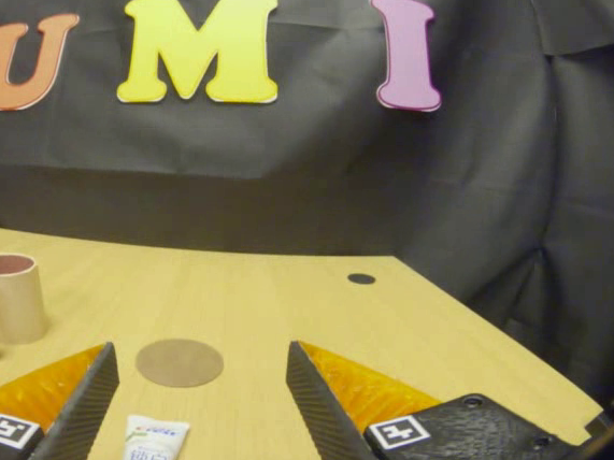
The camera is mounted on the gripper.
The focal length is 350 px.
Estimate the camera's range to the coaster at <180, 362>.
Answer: Approximately 32.7 centimetres.
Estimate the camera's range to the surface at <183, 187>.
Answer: Approximately 67.3 centimetres.
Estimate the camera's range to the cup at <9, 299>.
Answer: Approximately 25.7 centimetres.
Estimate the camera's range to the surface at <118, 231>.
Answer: Approximately 68.3 centimetres.
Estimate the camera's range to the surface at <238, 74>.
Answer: Approximately 65.2 centimetres.
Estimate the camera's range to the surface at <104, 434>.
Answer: Approximately 20.0 centimetres.
